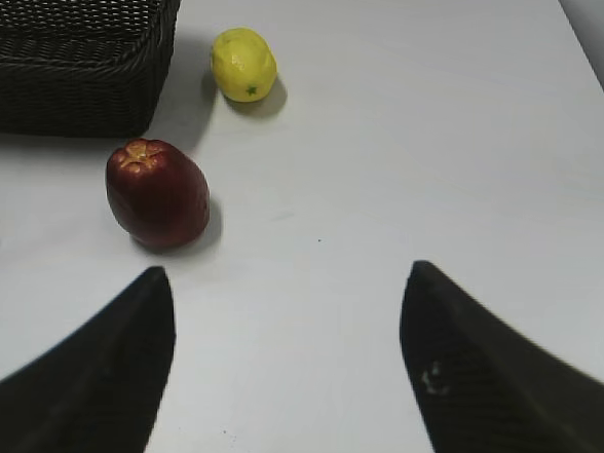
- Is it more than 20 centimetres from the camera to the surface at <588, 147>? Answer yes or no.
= Yes
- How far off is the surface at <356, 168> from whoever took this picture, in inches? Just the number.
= 17.5
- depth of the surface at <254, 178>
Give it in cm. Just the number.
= 44.9
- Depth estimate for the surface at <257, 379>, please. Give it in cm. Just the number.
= 35.0
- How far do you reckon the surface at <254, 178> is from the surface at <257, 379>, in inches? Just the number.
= 7.0
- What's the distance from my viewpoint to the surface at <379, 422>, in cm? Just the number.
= 32.7
